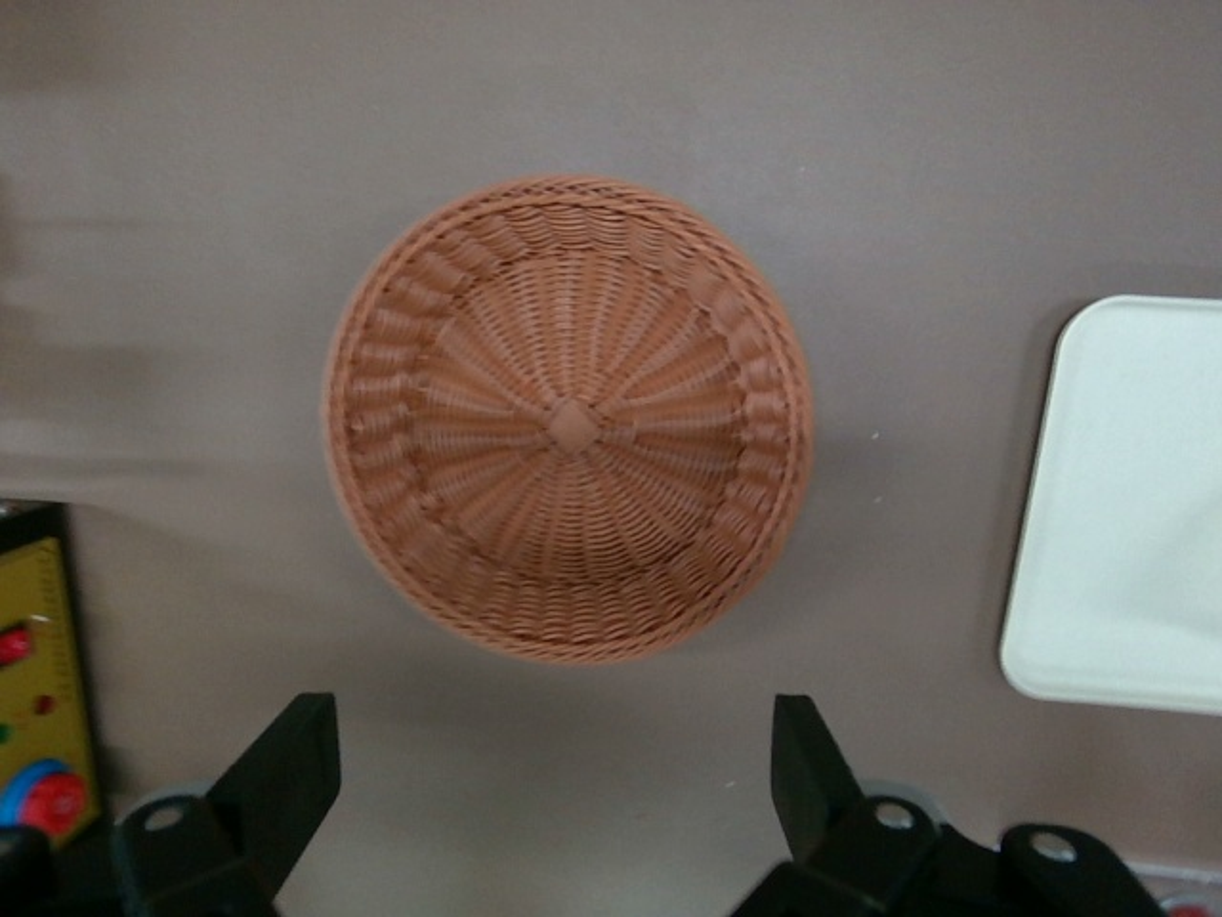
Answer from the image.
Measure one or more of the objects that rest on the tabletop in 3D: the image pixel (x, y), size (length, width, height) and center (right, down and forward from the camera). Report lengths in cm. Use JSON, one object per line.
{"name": "round wicker basket", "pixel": [568, 419], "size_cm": [28.0, 28.0, 6.1], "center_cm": [-2.8, -1.9, 46.5]}

